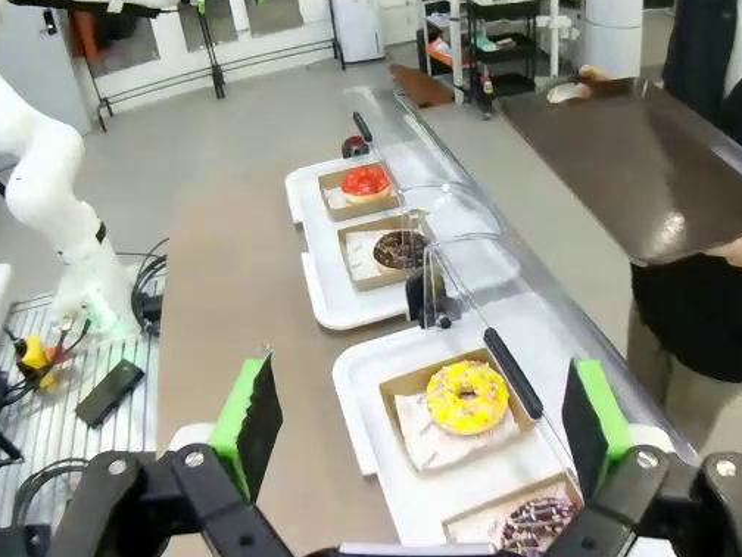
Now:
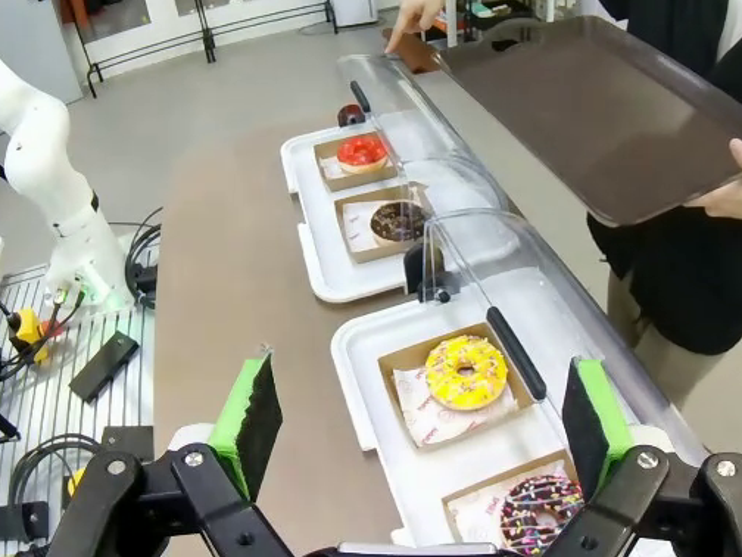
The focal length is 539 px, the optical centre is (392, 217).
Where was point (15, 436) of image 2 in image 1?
[19, 459]
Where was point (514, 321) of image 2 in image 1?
[512, 344]
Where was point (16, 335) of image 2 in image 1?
[23, 360]
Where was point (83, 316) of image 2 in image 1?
[89, 343]
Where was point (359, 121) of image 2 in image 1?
[363, 152]
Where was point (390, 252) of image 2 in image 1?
[393, 280]
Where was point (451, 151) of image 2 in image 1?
[453, 179]
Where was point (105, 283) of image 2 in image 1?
[111, 311]
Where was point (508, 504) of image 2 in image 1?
[509, 526]
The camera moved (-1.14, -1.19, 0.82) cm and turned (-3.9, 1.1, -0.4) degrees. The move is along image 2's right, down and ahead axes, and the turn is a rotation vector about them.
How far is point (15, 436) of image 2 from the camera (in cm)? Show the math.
Match in image 1: (19, 459)
Lens distortion: too large to triangulate
Depth ≈ 63.5 cm
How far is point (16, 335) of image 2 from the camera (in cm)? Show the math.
Match in image 1: (23, 360)
Lens distortion: too large to triangulate
Depth ≈ 80.0 cm
